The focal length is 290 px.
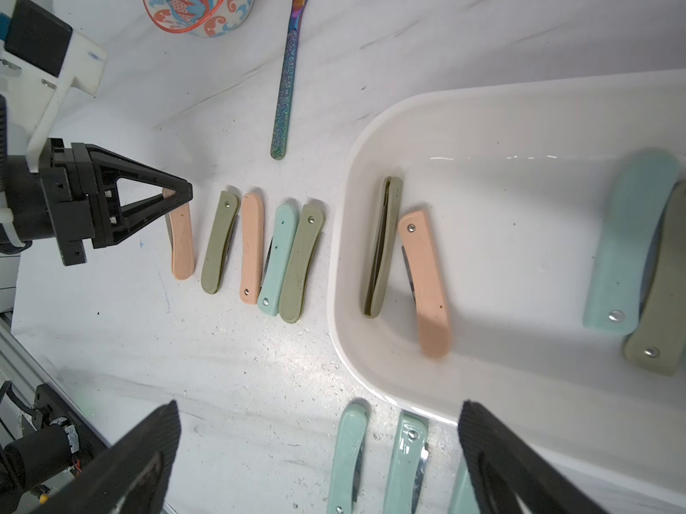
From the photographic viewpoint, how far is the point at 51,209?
0.18m

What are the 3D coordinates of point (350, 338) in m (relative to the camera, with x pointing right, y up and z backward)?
(0.004, -0.050, -0.192)

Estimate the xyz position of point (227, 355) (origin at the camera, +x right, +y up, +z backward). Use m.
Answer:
(-0.122, -0.096, -0.292)

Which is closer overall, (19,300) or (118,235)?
(118,235)

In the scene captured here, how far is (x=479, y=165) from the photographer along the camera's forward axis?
21.5cm

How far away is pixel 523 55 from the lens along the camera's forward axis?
8.18 inches

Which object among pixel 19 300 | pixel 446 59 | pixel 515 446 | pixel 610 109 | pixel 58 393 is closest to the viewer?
pixel 515 446

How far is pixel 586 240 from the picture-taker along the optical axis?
19.6 centimetres

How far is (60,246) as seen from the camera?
190 mm

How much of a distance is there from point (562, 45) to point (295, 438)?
0.35 m

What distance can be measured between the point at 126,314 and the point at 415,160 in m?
0.38

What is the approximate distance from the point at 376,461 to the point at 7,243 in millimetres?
325

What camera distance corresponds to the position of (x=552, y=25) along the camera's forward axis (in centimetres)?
20.3

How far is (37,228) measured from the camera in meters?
0.20

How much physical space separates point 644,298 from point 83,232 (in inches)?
14.48

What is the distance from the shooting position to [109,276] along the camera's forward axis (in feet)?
1.17

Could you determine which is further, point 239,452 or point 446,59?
point 239,452

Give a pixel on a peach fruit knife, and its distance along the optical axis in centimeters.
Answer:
(183,246), 30.2 centimeters
